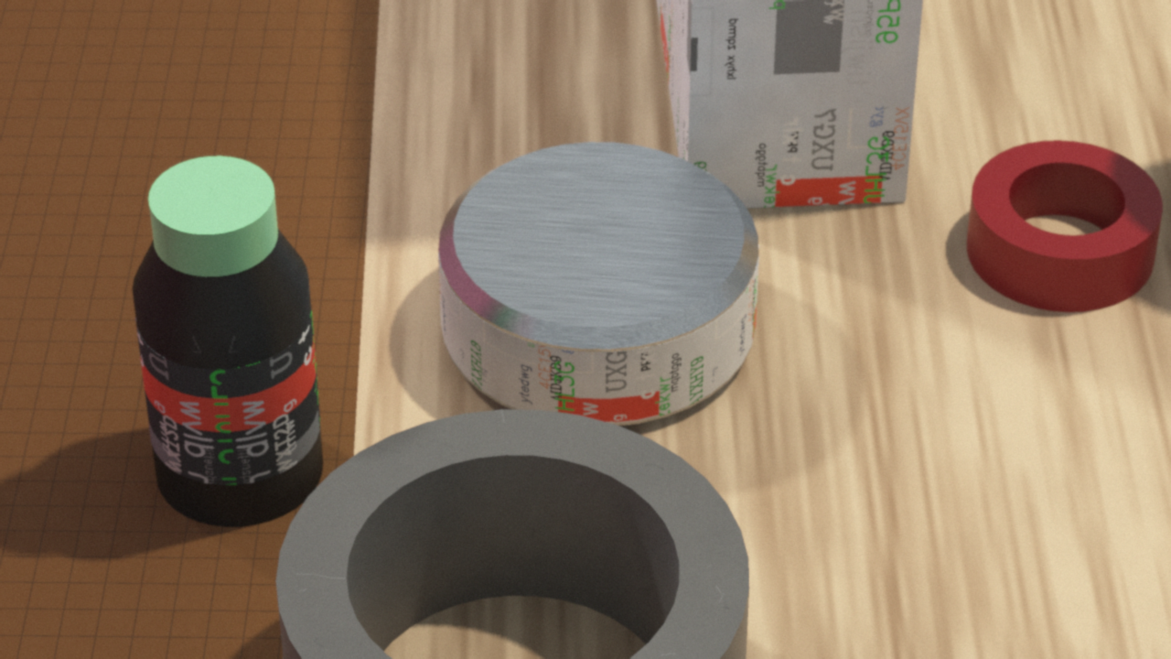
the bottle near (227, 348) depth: 74.4 cm
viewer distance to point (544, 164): 83.8 cm
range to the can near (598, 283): 80.1 cm
